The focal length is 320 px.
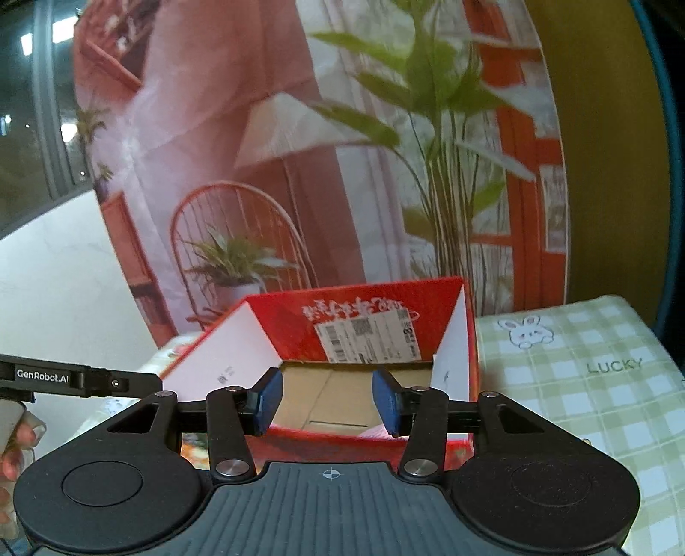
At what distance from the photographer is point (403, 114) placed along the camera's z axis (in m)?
0.457

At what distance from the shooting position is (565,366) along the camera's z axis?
1.062ft

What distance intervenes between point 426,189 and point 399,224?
8.3cm

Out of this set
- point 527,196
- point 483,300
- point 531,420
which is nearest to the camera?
point 531,420

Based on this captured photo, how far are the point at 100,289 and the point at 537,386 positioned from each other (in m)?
1.334

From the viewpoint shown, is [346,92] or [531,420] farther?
[346,92]

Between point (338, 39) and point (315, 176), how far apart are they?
0.888 ft

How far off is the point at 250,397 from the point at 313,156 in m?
0.541

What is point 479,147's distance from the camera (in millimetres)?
435

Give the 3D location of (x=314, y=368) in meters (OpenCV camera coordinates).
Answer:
(-0.024, 0.108, 0.473)

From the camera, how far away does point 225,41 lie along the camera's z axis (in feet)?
1.563

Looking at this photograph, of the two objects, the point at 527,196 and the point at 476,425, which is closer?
the point at 476,425

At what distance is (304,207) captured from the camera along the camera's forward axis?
0.609 metres

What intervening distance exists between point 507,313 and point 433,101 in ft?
1.320

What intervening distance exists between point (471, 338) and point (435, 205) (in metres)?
0.338

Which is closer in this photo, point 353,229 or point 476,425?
point 476,425

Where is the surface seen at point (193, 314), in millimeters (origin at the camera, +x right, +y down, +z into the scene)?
(-412, 53, 898)

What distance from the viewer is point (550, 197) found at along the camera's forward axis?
0.421 m

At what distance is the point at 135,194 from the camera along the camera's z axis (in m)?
0.764

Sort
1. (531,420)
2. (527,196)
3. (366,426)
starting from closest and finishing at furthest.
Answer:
(531,420)
(366,426)
(527,196)

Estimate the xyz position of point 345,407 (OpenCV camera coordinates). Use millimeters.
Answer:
(19, 142, 392)

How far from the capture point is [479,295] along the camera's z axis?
0.548 meters

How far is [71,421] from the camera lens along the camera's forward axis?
2.746ft
